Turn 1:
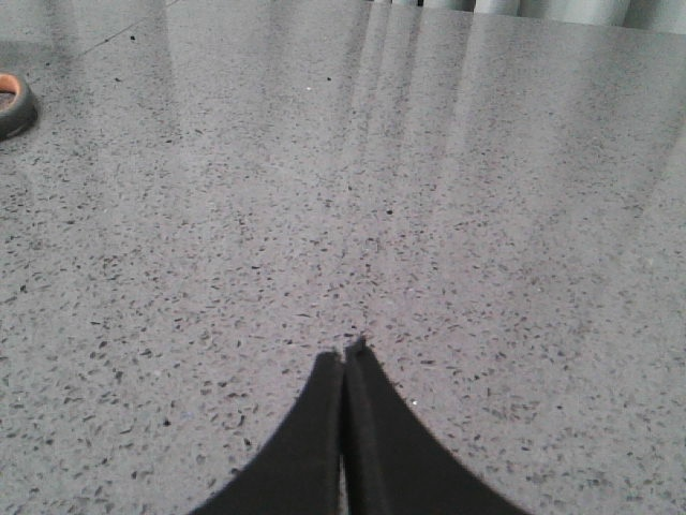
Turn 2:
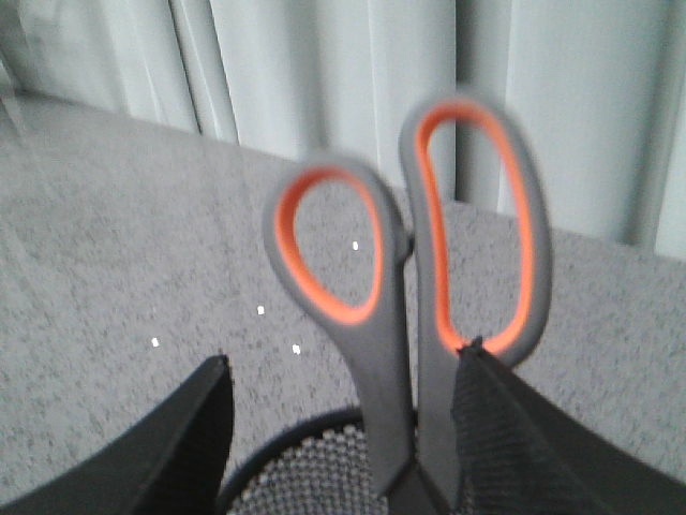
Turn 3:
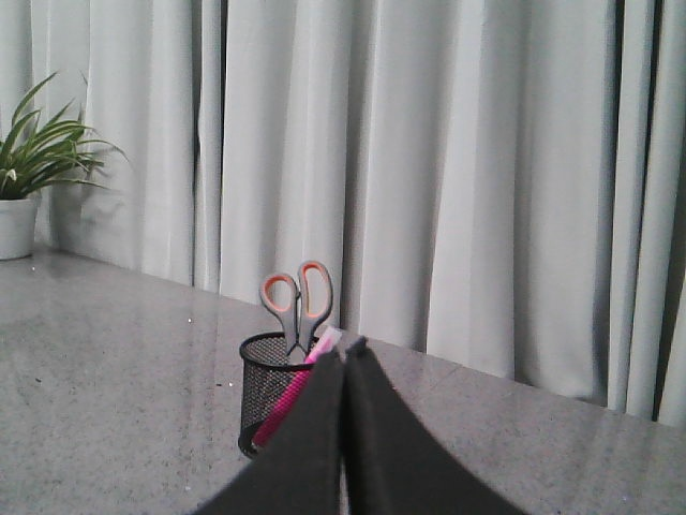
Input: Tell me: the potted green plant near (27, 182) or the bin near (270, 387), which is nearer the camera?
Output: The bin.
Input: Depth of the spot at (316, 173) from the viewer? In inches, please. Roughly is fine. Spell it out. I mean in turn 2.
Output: Seven inches.
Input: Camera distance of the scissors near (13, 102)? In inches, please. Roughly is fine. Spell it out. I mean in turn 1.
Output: Eleven inches.
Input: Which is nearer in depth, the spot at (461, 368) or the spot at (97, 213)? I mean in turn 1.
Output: The spot at (461, 368).
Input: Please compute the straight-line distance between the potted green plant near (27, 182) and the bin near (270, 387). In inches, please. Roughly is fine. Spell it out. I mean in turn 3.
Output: Thirty-seven inches.
